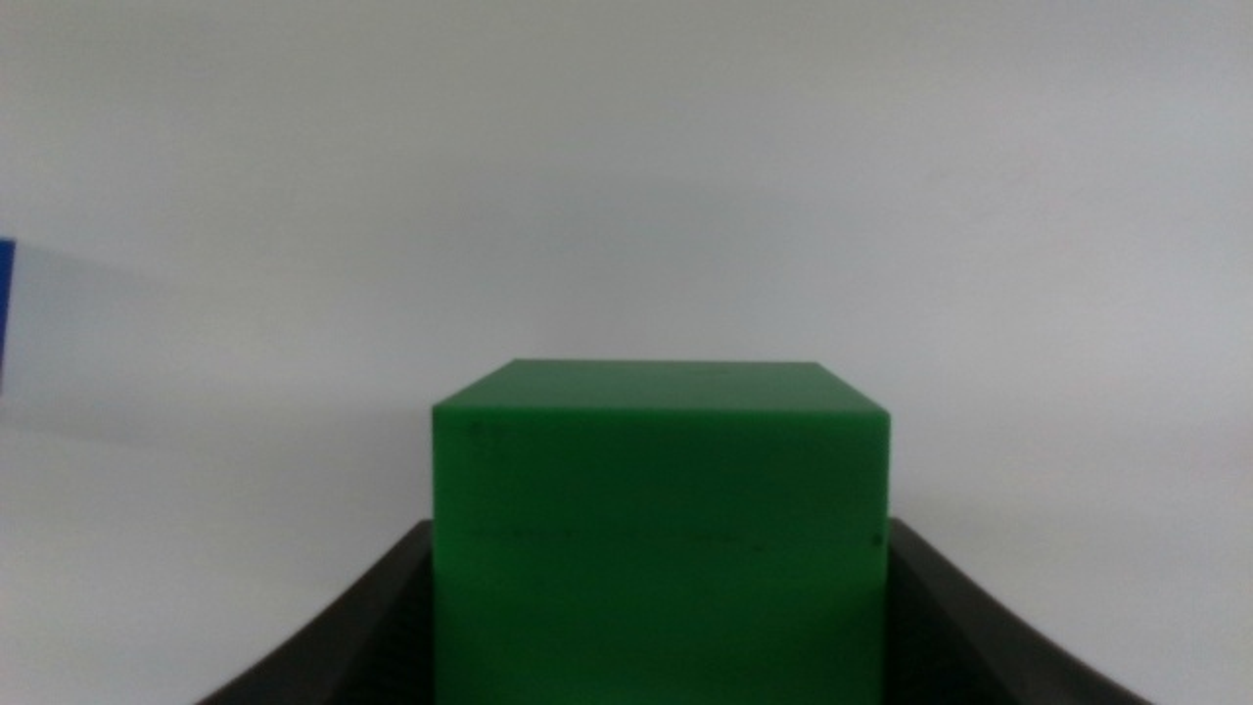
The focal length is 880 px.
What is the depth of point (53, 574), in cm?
25.9
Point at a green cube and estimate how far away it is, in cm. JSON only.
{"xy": [662, 488], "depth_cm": 9.9}
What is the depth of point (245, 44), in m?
0.268
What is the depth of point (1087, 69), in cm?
25.0
